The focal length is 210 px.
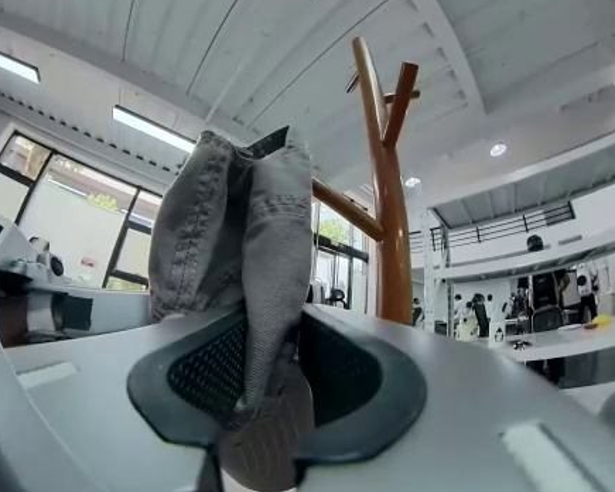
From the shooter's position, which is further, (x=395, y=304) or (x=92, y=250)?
(x=92, y=250)

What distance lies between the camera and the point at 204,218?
10.3cm

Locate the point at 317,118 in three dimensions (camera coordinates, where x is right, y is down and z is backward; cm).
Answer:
(12.5, -123.2, -184.4)

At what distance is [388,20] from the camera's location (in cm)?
90.8

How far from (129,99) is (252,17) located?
5.848 ft

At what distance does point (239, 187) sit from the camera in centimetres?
10.8

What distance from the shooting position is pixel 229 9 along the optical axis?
0.831 metres

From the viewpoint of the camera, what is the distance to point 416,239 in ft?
19.035

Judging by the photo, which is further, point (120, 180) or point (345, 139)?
point (120, 180)

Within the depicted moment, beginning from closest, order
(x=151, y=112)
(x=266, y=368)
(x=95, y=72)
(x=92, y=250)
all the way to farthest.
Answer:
(x=266, y=368)
(x=95, y=72)
(x=151, y=112)
(x=92, y=250)

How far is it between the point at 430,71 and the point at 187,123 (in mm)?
2522

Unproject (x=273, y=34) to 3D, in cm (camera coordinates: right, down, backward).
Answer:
(-19.3, -146.9, -103.8)

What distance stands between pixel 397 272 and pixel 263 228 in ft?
0.466

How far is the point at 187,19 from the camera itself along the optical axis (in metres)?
0.846

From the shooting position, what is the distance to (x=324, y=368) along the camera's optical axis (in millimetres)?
97

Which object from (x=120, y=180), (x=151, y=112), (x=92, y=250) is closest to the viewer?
(x=151, y=112)

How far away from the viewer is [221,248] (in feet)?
0.356

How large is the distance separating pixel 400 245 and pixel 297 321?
138 millimetres

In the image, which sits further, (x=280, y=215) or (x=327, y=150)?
(x=327, y=150)

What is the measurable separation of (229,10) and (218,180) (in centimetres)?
176.1

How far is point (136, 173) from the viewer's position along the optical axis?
2742 mm

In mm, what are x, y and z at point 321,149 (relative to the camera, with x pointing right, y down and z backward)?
(185, -1105, -2300)

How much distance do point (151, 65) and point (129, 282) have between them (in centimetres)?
324.9
